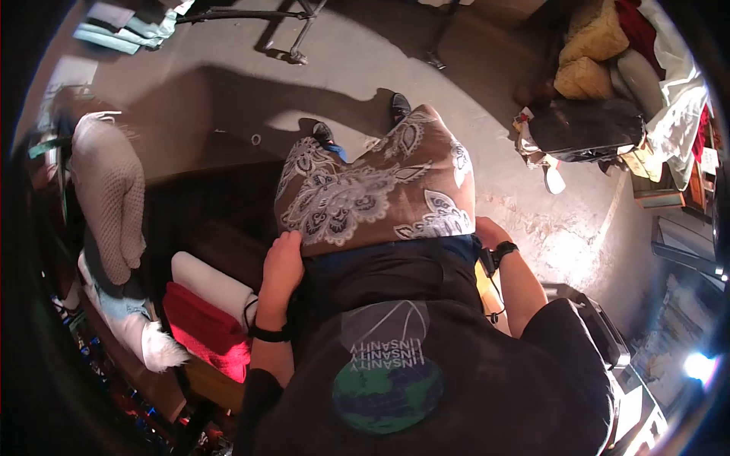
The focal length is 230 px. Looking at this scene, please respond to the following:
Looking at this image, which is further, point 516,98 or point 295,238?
point 516,98

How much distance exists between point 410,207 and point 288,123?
39.16 inches

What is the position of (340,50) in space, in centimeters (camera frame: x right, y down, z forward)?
(-19.1, -89.8, 97.9)

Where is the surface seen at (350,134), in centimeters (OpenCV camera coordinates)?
(-12.6, -41.5, 107.3)

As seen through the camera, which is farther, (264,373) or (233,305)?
(233,305)

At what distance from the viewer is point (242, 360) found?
0.431 metres

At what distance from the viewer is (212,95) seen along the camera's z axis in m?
1.303

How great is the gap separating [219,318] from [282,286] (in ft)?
0.722

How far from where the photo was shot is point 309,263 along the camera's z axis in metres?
0.428

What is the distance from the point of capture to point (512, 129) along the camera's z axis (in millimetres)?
1046

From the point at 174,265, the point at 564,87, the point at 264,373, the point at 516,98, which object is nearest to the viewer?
the point at 264,373

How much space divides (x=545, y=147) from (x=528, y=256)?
2.267ft

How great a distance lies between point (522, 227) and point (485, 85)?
2.709 feet

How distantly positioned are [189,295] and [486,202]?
1.310 metres

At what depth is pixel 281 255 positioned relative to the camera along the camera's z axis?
408 millimetres

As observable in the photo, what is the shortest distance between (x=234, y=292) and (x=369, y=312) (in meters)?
0.359

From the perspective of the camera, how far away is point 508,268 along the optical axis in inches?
17.31

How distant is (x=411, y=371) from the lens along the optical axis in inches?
8.66

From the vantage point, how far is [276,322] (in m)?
0.357

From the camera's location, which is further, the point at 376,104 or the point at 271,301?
the point at 376,104

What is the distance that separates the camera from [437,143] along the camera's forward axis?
1.702 feet

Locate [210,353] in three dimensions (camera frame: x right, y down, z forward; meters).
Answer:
(-0.420, 0.339, 0.405)

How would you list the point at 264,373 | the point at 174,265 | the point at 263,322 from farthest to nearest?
1. the point at 174,265
2. the point at 263,322
3. the point at 264,373
